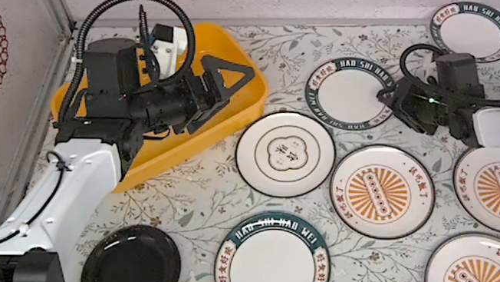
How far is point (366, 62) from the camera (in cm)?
116.3
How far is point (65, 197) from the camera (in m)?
0.528
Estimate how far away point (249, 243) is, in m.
0.918
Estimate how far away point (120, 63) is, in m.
0.679
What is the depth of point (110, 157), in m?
0.606
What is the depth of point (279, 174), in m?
0.999
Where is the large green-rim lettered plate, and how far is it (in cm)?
(271, 268), 89.3 cm
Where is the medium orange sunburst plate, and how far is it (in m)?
(383, 192), 0.977 m
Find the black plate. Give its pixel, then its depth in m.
(133, 270), 0.883 m
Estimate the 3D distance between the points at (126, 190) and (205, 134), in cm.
16.7
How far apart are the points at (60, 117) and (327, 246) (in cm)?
45.8
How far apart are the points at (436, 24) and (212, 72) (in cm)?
64.3
